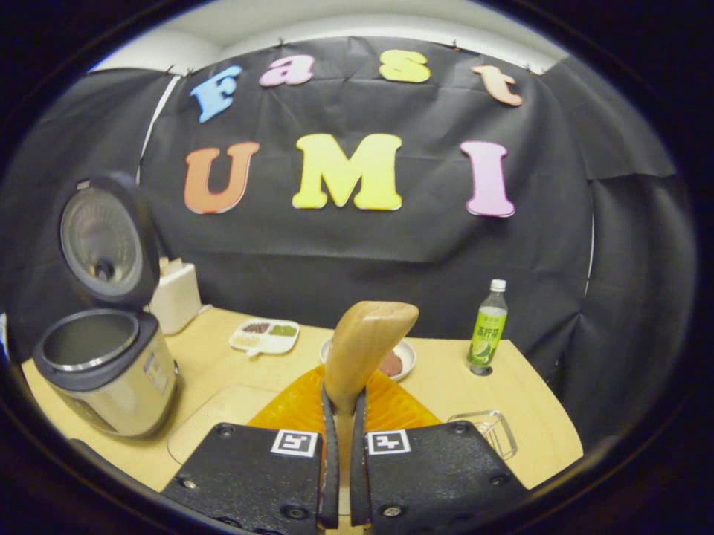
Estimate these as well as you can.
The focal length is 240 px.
Prompt: closest to cam between pixel (x=236, y=320) and pixel (x=331, y=279)? Format: JSON
Response: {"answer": "pixel (x=236, y=320)"}

Prompt: Nearer to camera: pixel (x=375, y=404), or pixel (x=445, y=377)? Format: JSON
Response: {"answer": "pixel (x=375, y=404)"}

Prompt: What is the direct line distance between pixel (x=270, y=305) and pixel (x=316, y=168), in centimeters? Format: JSON
Response: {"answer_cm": 55.8}

Prompt: From the camera, how far is pixel (x=270, y=305), in centimeters? Format: JSON
Response: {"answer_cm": 79.1}

Prompt: From the camera's point of view, is pixel (x=228, y=160) more than 100 cm away? Format: JSON
Response: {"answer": false}

Prompt: What depth would a depth sensor at the camera report for pixel (x=316, y=168), in centimeters? Format: JSON
Response: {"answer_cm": 72.3}

